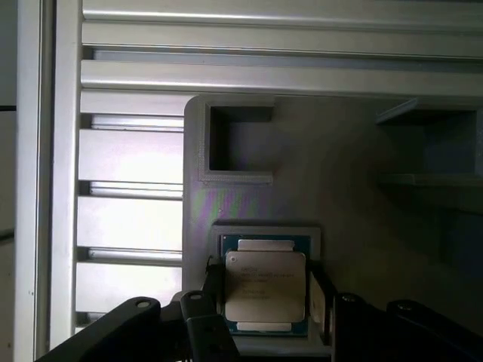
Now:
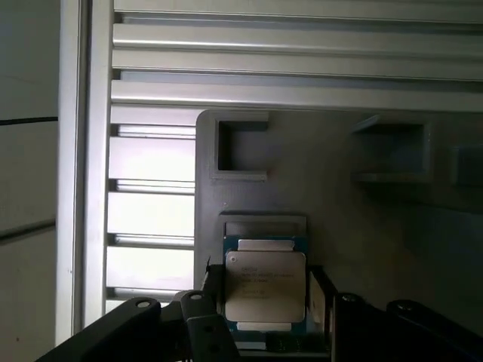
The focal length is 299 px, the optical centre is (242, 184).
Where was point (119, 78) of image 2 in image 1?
[92, 57]
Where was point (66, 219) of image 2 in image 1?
[26, 229]
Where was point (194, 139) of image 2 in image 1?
[182, 133]
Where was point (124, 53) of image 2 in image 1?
[97, 27]
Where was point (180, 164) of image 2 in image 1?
[165, 162]
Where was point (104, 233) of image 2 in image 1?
[73, 246]
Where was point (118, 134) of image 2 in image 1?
[90, 126]
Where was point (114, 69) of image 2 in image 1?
[84, 47]
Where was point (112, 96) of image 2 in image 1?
[83, 80]
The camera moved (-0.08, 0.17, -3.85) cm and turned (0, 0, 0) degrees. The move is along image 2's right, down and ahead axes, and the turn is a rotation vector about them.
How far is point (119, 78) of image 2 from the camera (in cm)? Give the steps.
Match in image 1: (92, 57)
Lens distortion: small
With the camera's turn undone = (92, 57) rotated by (0, 0, 0) degrees = (92, 57)
Disparity in x = 92 - 119 = -27 px
Pixels from centre = 92 - 242 = -150 px
Depth = (focal length * move right - pixels from centre * move ahead) / disparity = (299 * (-0.08) - (-150) * (-3.85)) / (-27) = (-23.92 - 577.5) / (-27) = -601.42 / (-27) = 22.3 cm
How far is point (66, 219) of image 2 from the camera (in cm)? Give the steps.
Match in image 1: (26, 229)
Lens distortion: small
With the camera's turn undone = (26, 229) rotated by (0, 0, 0) degrees = (26, 229)
Disparity in x = 26 - 66 = -40 px
Pixels from centre = 26 - 242 = -216 px
Depth = (focal length * move right - pixels from centre * move ahead) / disparity = (299 * (-0.08) - (-216) * (-3.85)) / (-40) = (-23.92 - 831.6) / (-40) = -855.52 / (-40) = 21.4 cm
